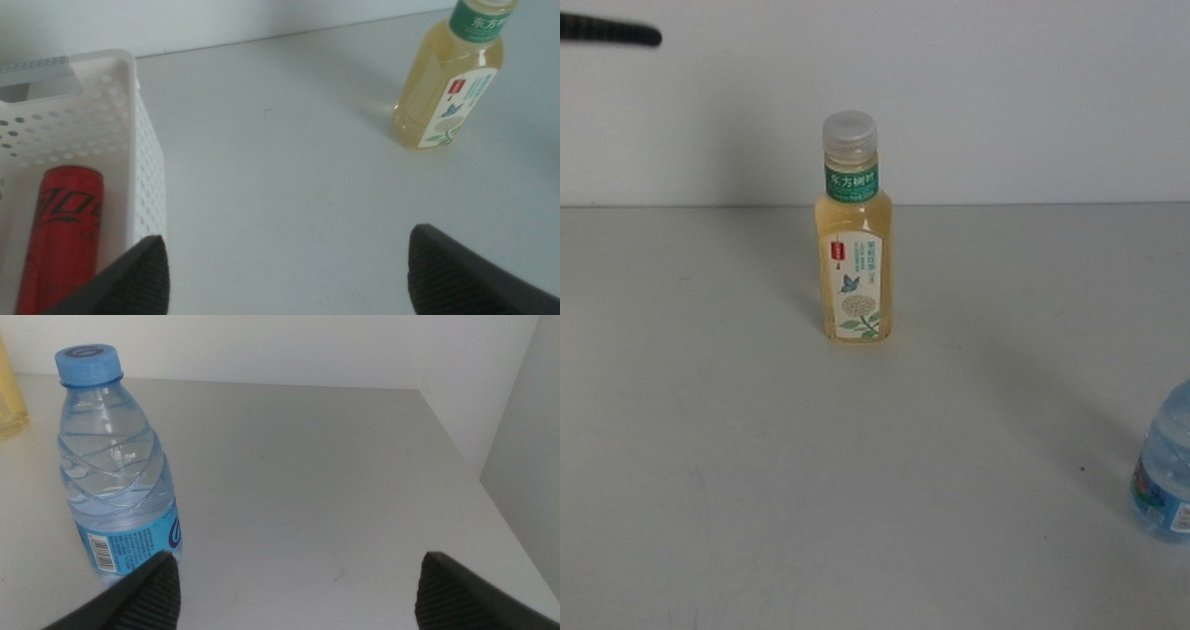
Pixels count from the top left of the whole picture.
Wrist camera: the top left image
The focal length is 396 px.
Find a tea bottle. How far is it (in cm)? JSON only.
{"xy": [450, 79], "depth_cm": 33.5}
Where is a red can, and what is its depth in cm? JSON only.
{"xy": [57, 228], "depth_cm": 31.7}
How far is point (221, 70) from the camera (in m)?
0.51
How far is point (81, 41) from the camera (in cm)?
48.3
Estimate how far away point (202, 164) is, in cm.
43.1
